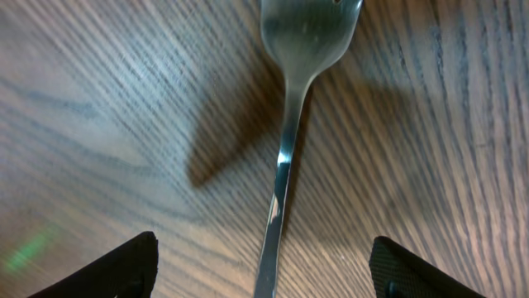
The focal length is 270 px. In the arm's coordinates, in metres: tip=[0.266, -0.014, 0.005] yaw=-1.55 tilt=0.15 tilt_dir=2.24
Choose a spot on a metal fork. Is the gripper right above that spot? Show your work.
Metal fork: pixel (307, 26)
Where the gripper would land: (268, 211)
Error right in the picture: about 0.010 m
Error up in the picture: about 0.070 m
Picture right, in the arm's axes = (cos(yaw), sin(yaw)) = (cos(-1.55), sin(-1.55)) = (0.021, -1.000)
Picture up, in the arm's axes = (-sin(yaw), cos(yaw)) = (1.000, 0.021)
Move = error right * picture right + error up * picture up = 0.010 * (0.021, -1.000) + 0.070 * (1.000, 0.021) = (0.070, -0.009) m
Goal = tip + move = (0.266, -0.014) + (0.070, -0.009) = (0.336, -0.023) m
Length of the move = sqrt(0.070^2 + (-0.009)^2) = 0.071 m
Lined up (within 0.02 m)? 0.071 >= 0.02, so no
